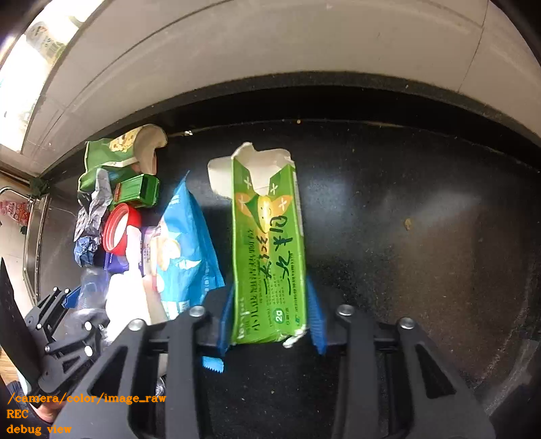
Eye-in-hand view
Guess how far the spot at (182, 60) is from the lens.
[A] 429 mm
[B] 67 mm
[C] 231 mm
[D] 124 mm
D
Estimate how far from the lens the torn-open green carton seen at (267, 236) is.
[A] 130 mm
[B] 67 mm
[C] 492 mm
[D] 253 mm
A
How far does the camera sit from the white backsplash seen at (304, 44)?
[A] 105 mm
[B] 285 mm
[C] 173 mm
A
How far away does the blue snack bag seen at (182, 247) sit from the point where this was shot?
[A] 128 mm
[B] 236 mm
A
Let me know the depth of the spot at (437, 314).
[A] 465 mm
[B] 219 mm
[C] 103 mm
C
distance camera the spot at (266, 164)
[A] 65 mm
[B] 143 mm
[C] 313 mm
B
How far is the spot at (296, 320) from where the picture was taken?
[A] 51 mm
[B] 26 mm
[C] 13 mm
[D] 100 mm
D
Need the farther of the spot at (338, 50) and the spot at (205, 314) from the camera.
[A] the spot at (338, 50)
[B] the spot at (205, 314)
A
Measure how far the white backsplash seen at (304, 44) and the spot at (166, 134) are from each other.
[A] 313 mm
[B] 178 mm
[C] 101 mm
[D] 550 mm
B
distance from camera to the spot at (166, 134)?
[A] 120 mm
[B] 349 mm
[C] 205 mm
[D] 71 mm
C
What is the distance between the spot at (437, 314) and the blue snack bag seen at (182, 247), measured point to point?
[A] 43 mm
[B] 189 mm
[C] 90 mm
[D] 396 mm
B
